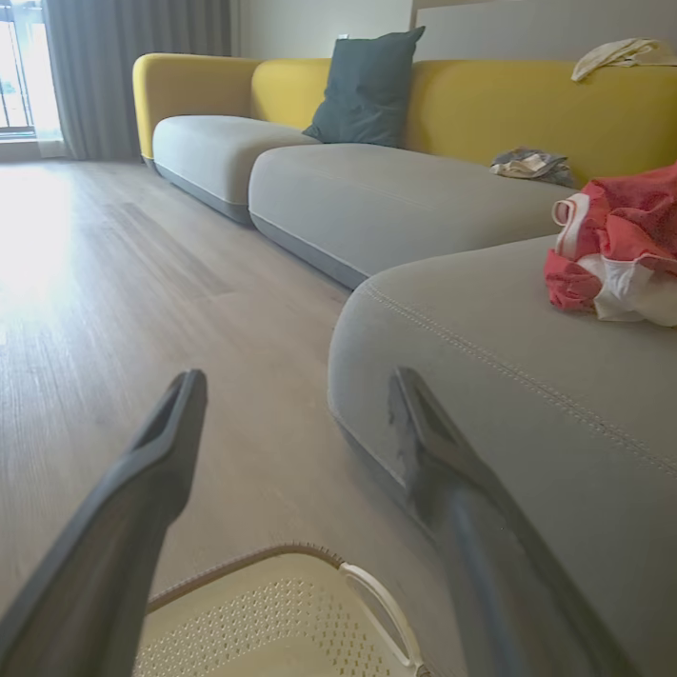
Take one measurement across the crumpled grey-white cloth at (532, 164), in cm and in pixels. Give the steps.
Real span ≈ 20.1 cm
Opposite edges: (493, 158), (571, 171)
Apparent span = √((571 − 493)² + (171 − 158)²) = 79 px
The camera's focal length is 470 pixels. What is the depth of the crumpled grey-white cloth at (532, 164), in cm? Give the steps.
Depth = focal length × real span / apparent span = 470 × 20.1 / 79 = 119.6 cm
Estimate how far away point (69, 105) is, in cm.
303.8
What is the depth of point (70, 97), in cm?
302.3
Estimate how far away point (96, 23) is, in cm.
293.4
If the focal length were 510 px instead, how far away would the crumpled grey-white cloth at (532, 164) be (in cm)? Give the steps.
Depth = focal length × real span / apparent span = 510 × 20.1 / 79 = 129.8 cm
